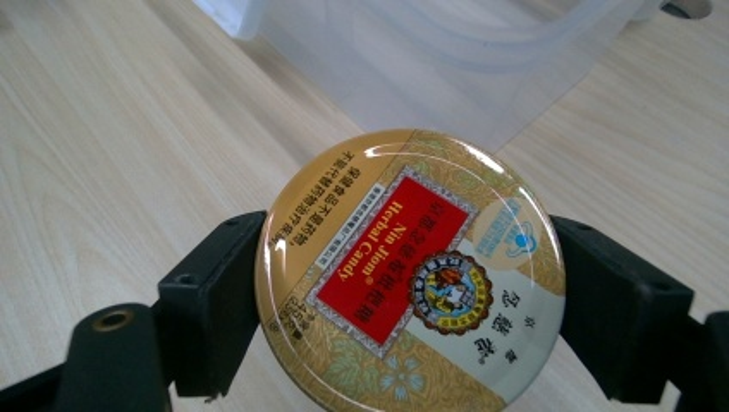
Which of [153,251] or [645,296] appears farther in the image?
[153,251]

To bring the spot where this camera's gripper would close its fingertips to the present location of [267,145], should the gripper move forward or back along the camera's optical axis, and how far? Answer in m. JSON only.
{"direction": "forward", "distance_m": 0.115}

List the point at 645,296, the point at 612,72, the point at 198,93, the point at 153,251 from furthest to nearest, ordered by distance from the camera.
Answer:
1. the point at 612,72
2. the point at 198,93
3. the point at 153,251
4. the point at 645,296

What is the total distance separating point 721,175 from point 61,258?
0.38 metres

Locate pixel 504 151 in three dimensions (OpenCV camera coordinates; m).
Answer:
(0.087, -0.033, 0.231)

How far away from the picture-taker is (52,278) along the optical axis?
0.19 meters

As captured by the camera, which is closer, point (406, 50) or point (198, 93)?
point (198, 93)

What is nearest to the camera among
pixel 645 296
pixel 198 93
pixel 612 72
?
pixel 645 296

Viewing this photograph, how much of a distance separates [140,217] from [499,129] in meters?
0.22

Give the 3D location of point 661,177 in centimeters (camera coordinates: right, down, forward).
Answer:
(18.1, -1.7, 22.6)

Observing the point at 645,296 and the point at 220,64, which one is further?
the point at 220,64

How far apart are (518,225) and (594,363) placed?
0.098 feet

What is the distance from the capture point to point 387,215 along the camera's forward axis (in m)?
0.08

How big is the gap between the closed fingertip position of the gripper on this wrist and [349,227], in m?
0.04

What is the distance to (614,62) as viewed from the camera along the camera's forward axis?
26.8 centimetres

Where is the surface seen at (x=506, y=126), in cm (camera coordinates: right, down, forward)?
(9.1, -5.1, 23.9)

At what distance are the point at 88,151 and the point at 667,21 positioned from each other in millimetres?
422

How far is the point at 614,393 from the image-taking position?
6.6cm

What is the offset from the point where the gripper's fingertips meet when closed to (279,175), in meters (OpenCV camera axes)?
(-0.058, -0.024, 0.105)

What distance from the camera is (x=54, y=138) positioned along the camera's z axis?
22.4 centimetres

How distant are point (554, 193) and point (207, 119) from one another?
0.709 feet

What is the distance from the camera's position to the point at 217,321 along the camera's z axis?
64 mm

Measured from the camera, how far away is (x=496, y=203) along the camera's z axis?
0.254 ft

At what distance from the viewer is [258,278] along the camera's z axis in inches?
2.92

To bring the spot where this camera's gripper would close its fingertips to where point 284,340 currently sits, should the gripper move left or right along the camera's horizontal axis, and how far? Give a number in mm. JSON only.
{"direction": "left", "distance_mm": 24}

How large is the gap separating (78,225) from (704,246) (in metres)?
0.34

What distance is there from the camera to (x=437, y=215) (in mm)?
77
